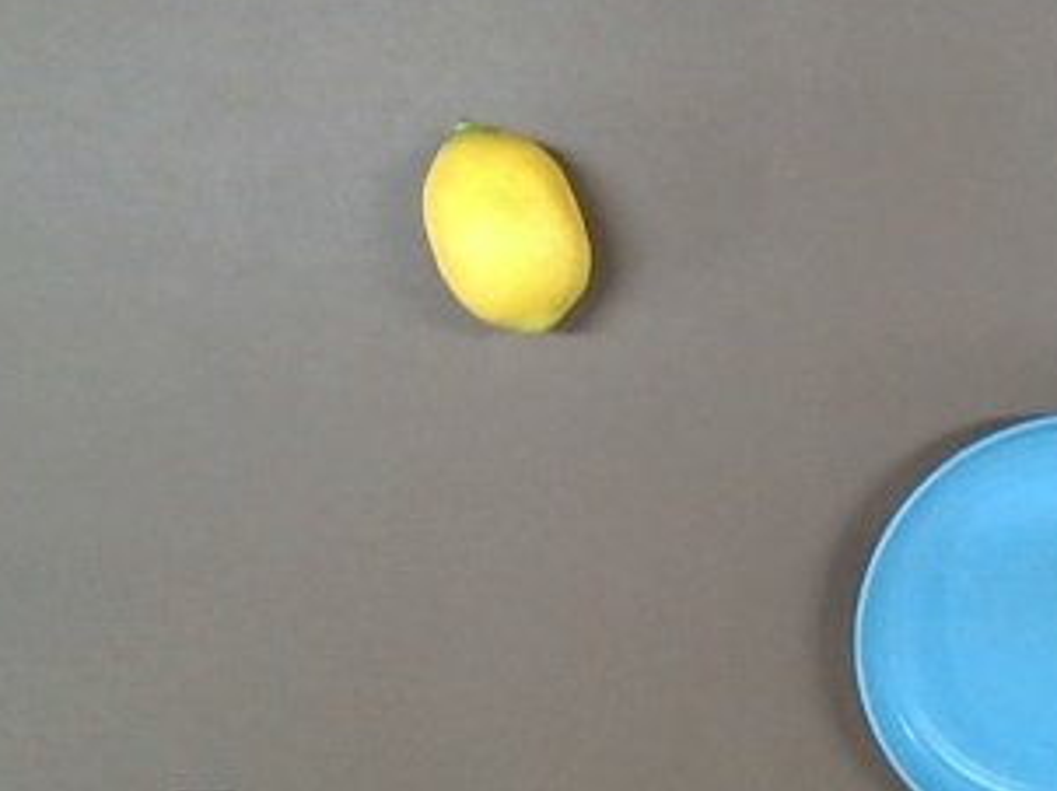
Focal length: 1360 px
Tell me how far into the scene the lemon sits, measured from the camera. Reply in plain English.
Depth: 0.533 meters.
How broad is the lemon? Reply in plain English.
Probably around 0.064 meters.
